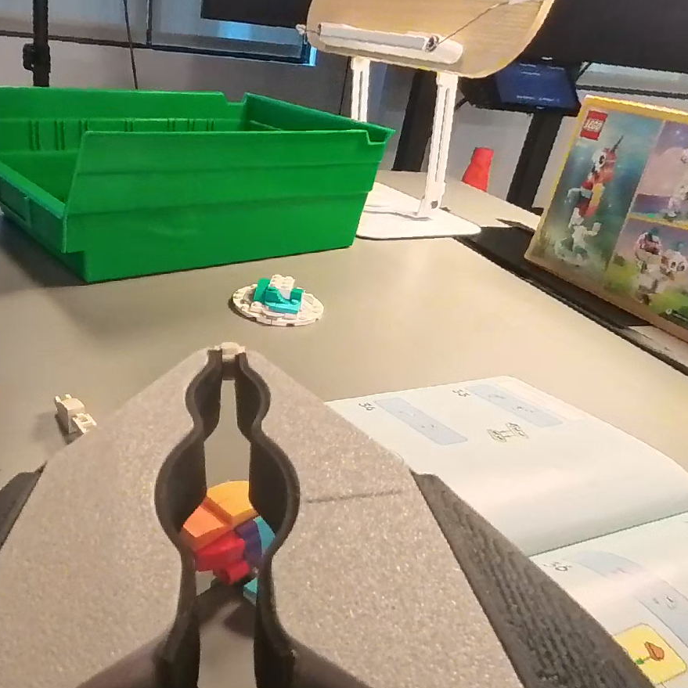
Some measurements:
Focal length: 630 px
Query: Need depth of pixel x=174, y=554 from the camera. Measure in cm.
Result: 7.7 centimetres
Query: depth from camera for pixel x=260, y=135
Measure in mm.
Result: 468 millimetres
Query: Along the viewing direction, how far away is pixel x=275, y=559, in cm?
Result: 7.8 centimetres
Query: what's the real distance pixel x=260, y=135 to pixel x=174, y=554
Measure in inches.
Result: 17.0 inches
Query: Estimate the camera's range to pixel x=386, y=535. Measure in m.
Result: 0.085 metres
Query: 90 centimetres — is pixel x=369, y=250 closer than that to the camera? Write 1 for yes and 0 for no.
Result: 1
